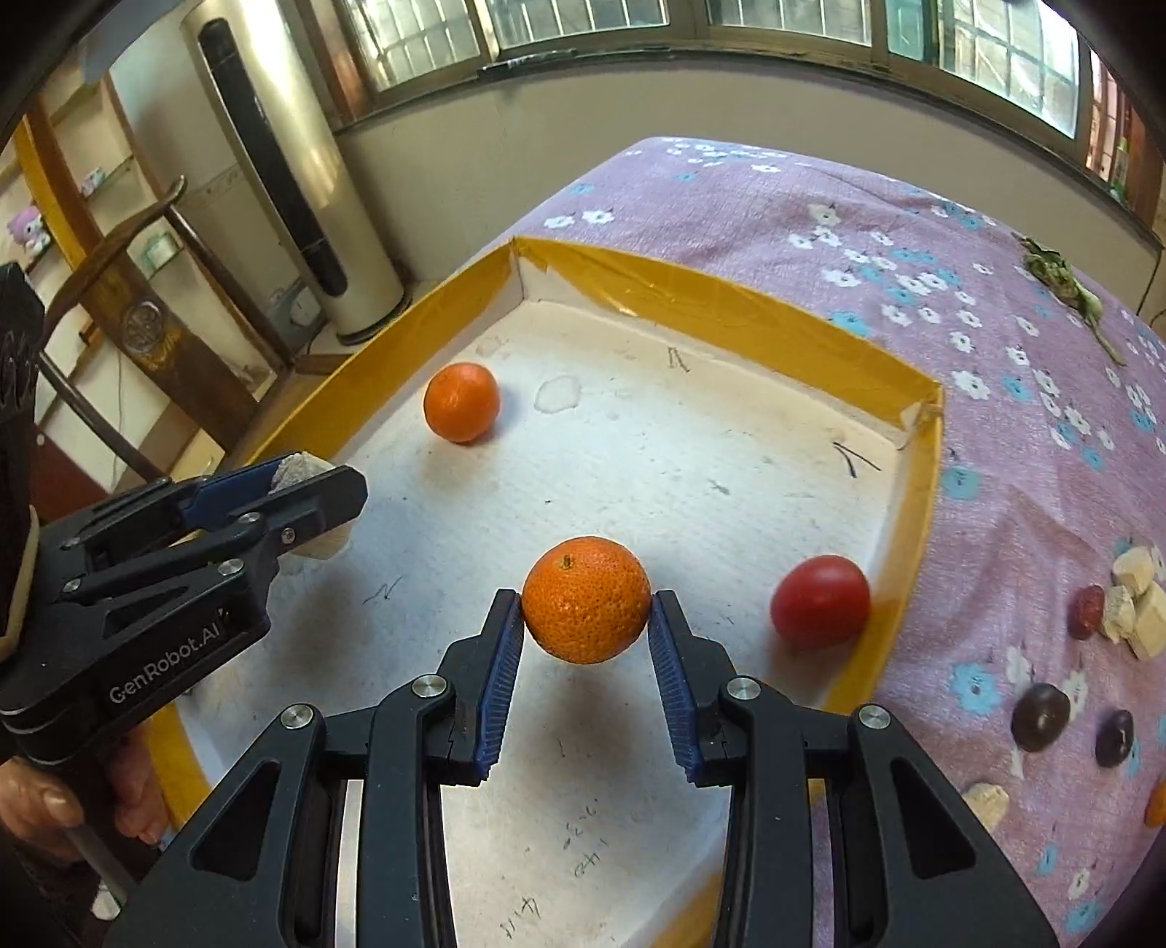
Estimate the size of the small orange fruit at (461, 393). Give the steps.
Physical size ~ 3.4 cm
Edge pixels: (461, 362), (461, 443)
Size in the image = 443 - 362 = 81 px
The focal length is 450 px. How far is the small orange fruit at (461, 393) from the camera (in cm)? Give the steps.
Distance from the camera = focal length * physical size / size in the image = 450 * 3.4 / 81 = 18.9 cm
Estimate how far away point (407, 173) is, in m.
1.289
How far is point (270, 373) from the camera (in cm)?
151.5
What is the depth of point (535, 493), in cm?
17.7
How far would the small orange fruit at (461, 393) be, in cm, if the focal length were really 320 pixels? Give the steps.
Distance from the camera = focal length * physical size / size in the image = 320 * 3.4 / 81 = 13.4 cm
